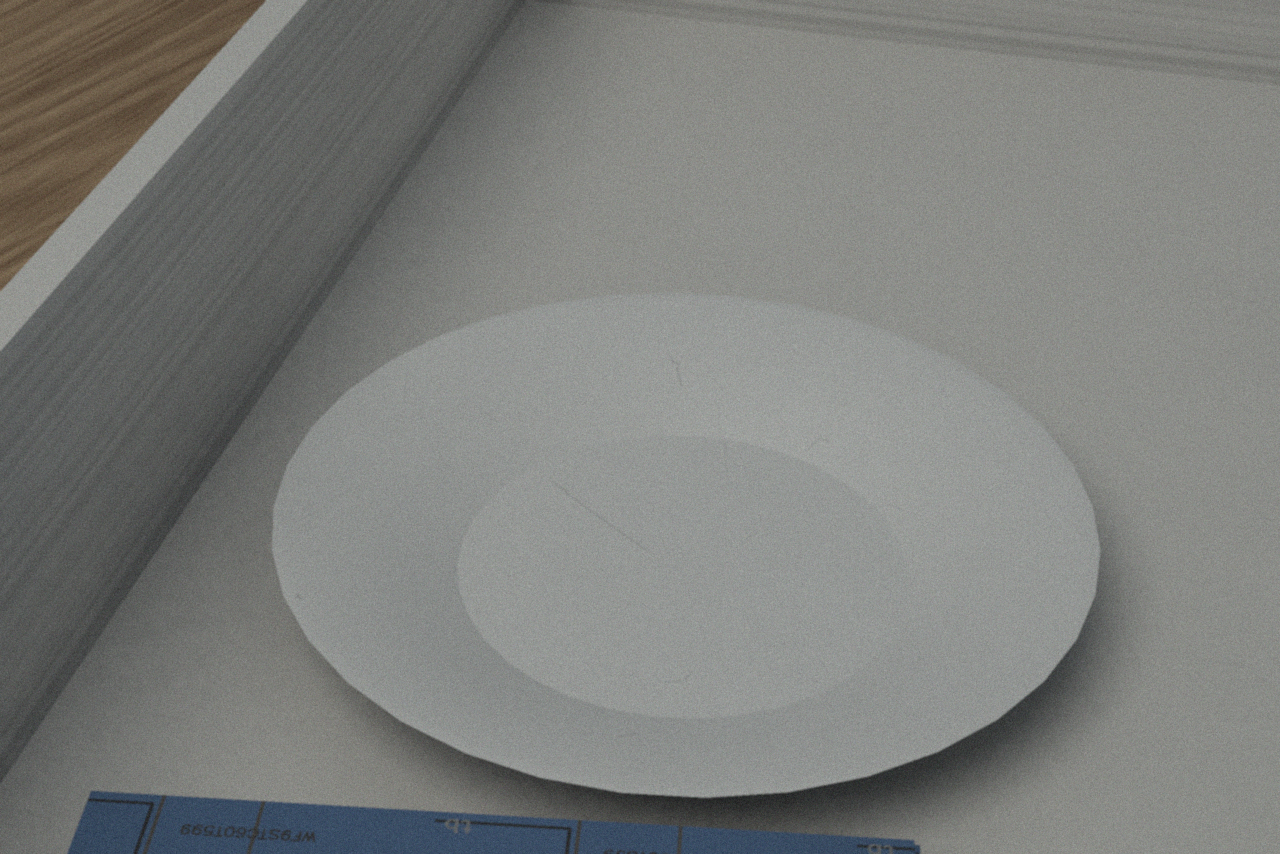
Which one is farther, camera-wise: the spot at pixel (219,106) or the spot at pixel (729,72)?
The spot at pixel (729,72)

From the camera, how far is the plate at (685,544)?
41.7 cm

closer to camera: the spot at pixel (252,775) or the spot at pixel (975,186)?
The spot at pixel (252,775)

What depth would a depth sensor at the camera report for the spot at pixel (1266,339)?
48.9 cm

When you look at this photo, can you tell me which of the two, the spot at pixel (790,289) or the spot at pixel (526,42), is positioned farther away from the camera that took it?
The spot at pixel (526,42)

